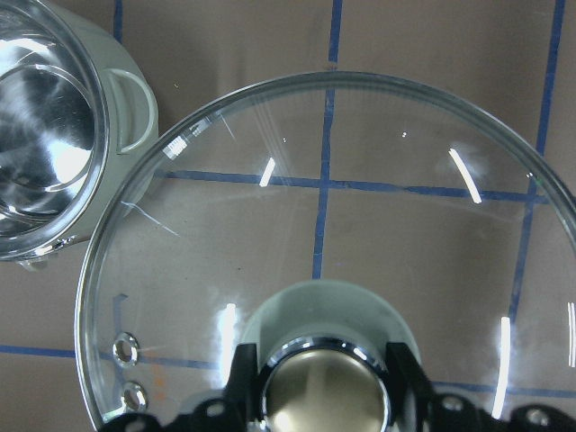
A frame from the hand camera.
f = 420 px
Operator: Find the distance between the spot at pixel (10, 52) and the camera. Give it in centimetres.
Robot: That's 43 cm.
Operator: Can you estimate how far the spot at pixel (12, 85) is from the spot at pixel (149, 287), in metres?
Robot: ~0.26 m
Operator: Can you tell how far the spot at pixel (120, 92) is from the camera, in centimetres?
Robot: 37 cm from the camera.
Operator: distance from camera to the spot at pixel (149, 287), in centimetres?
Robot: Looks like 47 cm.
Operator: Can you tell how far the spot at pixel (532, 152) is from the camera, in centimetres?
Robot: 18 cm.
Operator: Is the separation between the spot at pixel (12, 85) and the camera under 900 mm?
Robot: yes
